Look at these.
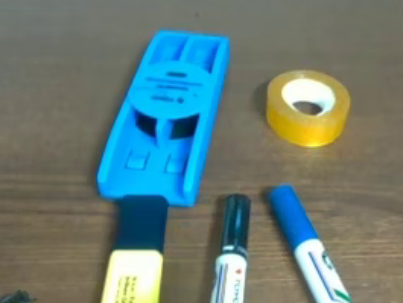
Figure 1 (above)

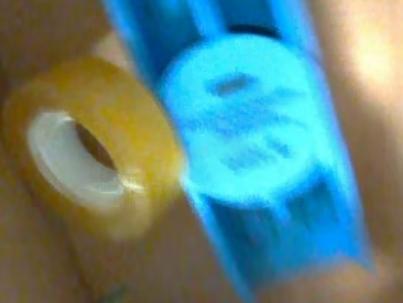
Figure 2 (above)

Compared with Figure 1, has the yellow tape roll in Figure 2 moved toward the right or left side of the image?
left

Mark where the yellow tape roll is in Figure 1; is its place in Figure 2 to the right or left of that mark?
left

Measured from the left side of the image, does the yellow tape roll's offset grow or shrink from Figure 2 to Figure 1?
grow

